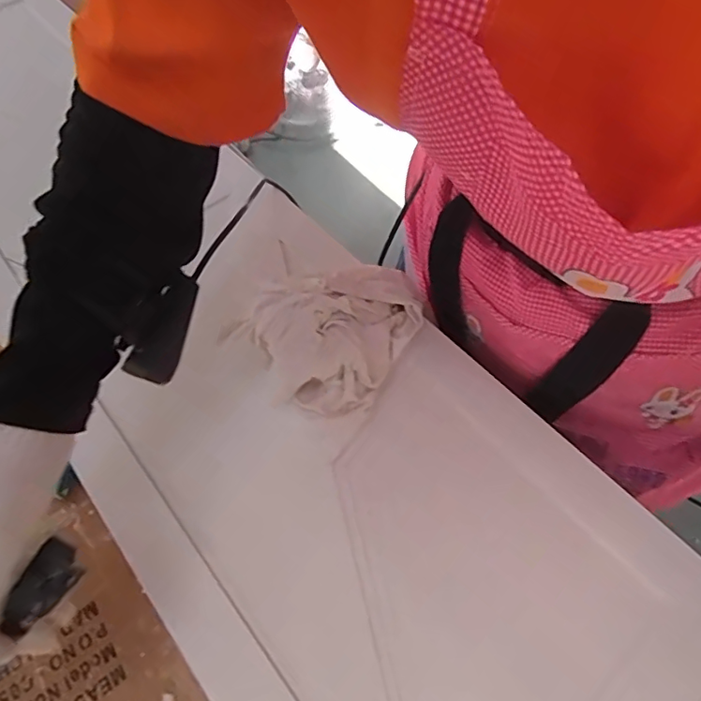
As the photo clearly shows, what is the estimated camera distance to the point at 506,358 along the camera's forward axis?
44.4cm

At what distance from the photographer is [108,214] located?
0.306 metres

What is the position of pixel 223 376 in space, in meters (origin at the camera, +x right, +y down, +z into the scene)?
(-0.102, 0.021, 0.432)

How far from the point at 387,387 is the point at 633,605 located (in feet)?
0.738

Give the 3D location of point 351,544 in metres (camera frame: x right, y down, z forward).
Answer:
(0.001, 0.137, 0.377)

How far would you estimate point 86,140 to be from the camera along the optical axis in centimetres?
30.6

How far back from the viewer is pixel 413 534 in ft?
1.282

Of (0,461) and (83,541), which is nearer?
(0,461)

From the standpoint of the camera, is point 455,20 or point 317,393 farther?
point 317,393

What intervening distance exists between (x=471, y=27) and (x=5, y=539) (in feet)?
0.963

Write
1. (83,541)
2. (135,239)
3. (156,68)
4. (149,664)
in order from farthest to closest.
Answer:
(83,541)
(149,664)
(135,239)
(156,68)

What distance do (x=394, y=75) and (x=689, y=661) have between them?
1.242ft

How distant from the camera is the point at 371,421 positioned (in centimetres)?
41.9

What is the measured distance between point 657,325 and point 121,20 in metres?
0.346

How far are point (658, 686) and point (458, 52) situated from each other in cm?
37.1

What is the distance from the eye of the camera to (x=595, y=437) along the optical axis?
47.9cm

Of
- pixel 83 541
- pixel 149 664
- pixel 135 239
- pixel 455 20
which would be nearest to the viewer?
pixel 455 20

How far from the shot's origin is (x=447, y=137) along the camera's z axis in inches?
8.76

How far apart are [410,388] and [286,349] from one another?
0.349 feet

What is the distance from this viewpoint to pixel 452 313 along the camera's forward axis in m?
0.466

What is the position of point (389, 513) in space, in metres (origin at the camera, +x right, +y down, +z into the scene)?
(0.029, 0.120, 0.396)

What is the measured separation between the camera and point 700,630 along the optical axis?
34.2cm

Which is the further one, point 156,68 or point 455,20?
point 156,68
